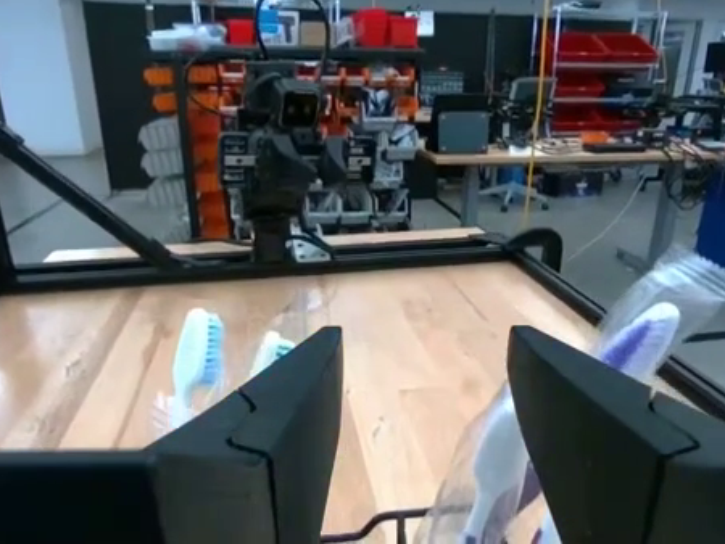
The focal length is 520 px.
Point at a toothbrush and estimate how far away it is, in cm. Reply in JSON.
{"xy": [198, 364], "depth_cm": 20.2}
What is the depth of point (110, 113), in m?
4.413
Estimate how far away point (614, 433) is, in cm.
6.7
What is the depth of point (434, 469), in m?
0.382
